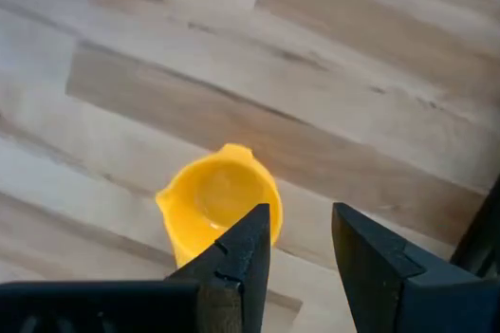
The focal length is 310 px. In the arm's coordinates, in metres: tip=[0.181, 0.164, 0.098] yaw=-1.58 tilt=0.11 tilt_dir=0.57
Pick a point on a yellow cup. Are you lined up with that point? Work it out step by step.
Yellow cup: pixel (224, 184)
Where the gripper would land: (300, 147)
Gap right in the image ≈ -0.052 m
Gap up in the image ≈ -0.024 m
Image right, in the arm's axes = (cos(yaw), sin(yaw)) = (cos(-1.58), sin(-1.58)) = (-0.009, -1.000)
Image up, in the arm's axes = (-sin(yaw), cos(yaw)) = (1.000, -0.009)
Move = gap right × image right + gap up × image up = -0.052 × (-0.009, -1.000) + (-0.024) × (1.000, -0.009) = (-0.024, 0.052) m
New position = tip + move = (0.181, 0.164) + (-0.024, 0.052) = (0.157, 0.216) m
Distance to move = √((-0.024)² + 0.052²) = 0.057 m
Lined up (within 0.02 m)? 0.057 ≥ 0.02, so no
